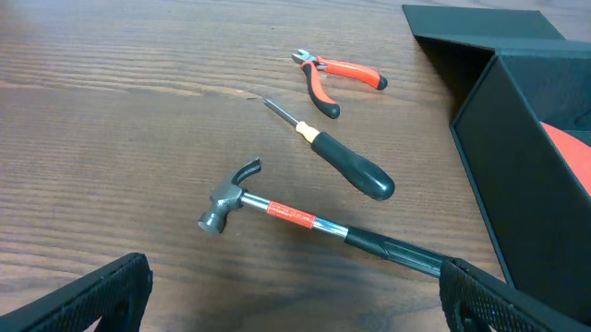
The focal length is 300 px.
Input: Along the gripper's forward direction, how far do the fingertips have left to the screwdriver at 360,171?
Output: Close to 13.6cm.
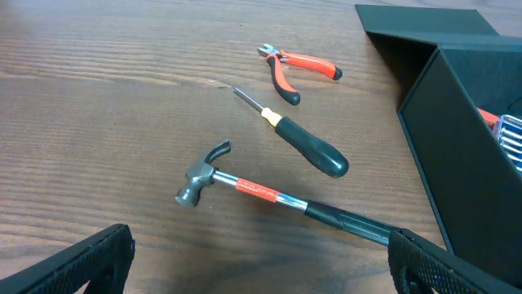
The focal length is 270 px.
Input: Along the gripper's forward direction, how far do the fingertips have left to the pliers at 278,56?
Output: Close to 26.8cm.
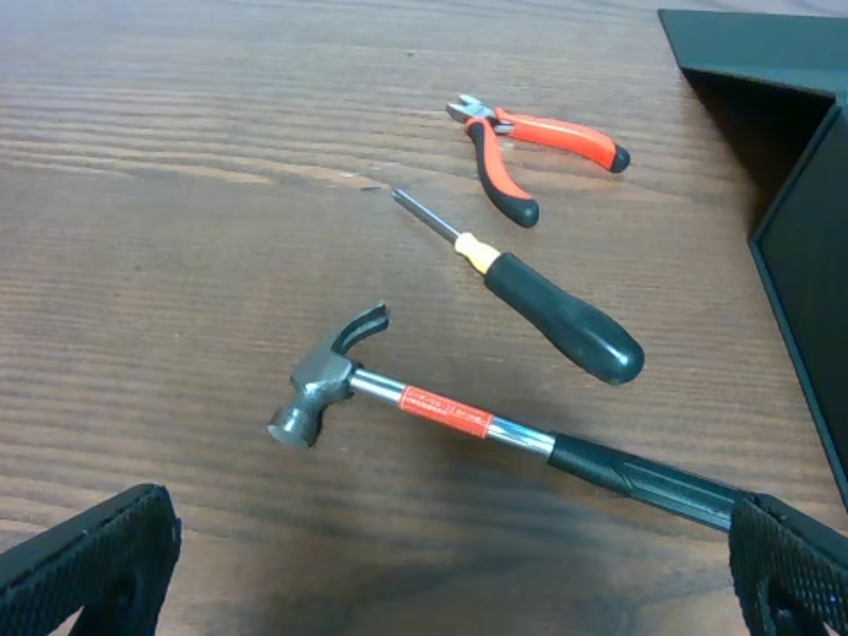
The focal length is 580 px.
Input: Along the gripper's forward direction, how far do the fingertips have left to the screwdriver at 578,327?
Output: Close to 13.6cm.
